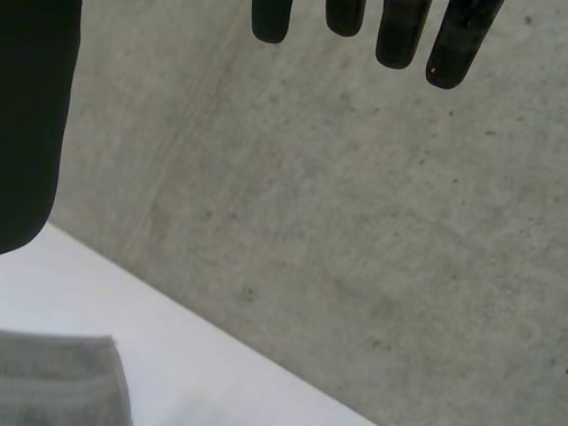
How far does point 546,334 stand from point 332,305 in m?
0.29

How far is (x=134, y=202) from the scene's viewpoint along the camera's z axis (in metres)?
0.72

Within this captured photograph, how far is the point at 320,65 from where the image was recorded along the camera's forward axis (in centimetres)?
64.6

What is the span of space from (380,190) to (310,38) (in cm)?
24.2

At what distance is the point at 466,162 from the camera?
63.0 cm

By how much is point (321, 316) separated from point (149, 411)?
28.8cm

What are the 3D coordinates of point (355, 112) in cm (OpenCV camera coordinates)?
(10.2, -14.4, 64.6)

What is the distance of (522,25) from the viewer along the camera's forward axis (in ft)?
1.96

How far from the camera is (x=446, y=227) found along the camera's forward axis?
25.41 inches

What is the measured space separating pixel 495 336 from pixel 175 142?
1.783 feet

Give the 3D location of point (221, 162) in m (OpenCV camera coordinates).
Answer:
(-0.096, -0.079, 0.687)

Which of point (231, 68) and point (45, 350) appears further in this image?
point (231, 68)

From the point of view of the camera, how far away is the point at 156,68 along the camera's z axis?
2.254 feet

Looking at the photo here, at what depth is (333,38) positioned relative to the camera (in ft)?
2.09

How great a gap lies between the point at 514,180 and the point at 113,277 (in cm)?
59.8

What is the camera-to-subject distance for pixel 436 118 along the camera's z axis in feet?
2.06

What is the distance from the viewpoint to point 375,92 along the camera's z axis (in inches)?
25.13

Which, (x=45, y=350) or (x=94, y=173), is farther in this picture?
(x=94, y=173)

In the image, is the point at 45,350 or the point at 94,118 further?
the point at 94,118

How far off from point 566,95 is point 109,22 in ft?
2.21

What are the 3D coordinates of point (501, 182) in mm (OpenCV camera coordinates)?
(294, -42, 626)
